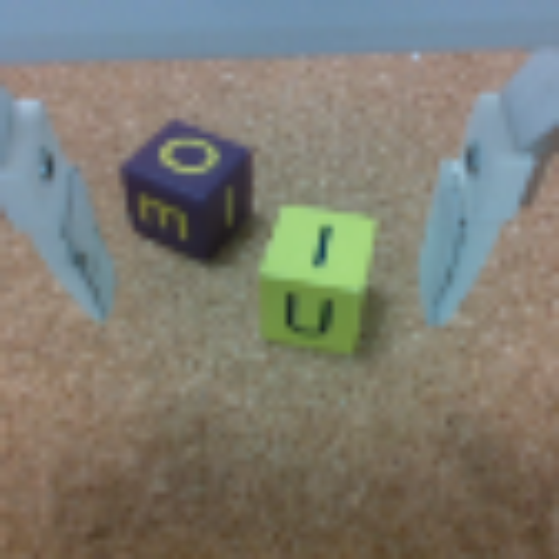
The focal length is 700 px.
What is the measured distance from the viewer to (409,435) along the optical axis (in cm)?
22.4

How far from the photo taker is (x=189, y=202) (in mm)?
247

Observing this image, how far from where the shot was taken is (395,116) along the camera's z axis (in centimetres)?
33.5

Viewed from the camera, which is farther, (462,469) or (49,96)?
(49,96)

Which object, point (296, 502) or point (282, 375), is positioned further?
point (282, 375)

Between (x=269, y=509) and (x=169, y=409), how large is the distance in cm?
4.7

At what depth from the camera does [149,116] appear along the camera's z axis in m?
0.33

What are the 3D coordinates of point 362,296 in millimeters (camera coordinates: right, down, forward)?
(24, 5, 222)

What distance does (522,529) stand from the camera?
0.21m

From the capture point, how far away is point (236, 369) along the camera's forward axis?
0.784 feet

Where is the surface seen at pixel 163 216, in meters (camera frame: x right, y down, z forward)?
(-0.046, -0.024, 0.260)

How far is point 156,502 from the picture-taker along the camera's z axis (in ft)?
0.68

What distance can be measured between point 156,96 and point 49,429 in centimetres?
18.0

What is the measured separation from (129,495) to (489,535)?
0.345 feet

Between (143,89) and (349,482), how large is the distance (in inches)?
8.68

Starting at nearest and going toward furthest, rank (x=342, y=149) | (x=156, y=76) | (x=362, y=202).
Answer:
(x=362, y=202), (x=342, y=149), (x=156, y=76)

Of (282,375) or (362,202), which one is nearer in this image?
(282,375)

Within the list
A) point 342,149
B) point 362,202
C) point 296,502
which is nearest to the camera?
point 296,502

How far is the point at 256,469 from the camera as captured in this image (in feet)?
0.70

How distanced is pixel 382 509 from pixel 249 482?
4.0cm

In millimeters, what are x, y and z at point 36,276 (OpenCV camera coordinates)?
(-93, -2, 263)

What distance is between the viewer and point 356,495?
0.21 meters

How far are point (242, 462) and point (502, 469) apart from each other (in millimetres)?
80
